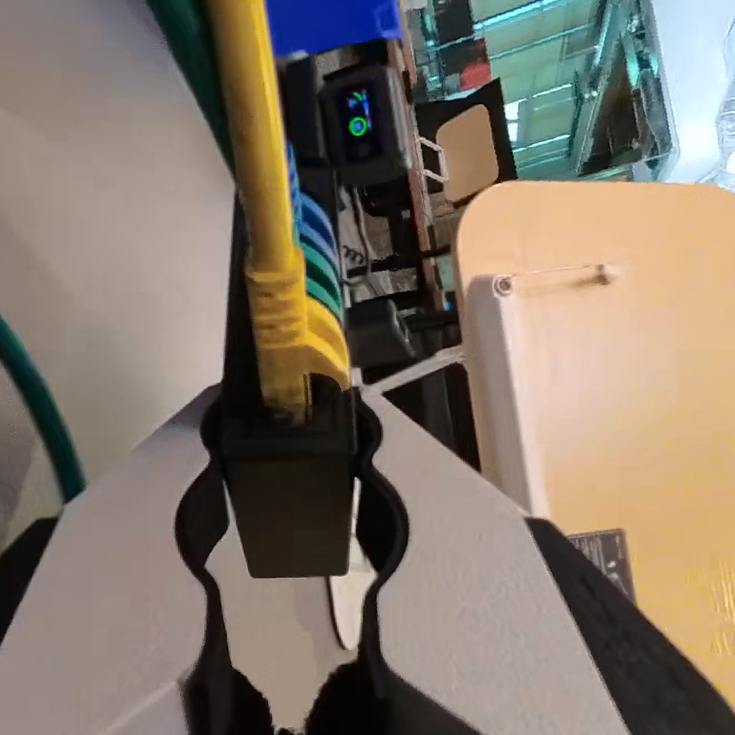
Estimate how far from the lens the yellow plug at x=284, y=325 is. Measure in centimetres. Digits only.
9.5
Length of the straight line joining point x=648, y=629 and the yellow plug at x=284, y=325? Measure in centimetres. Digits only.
6.3
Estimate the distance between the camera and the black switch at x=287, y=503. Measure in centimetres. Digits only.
11.4
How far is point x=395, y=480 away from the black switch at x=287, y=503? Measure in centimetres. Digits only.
2.4
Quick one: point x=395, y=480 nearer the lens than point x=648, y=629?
No.
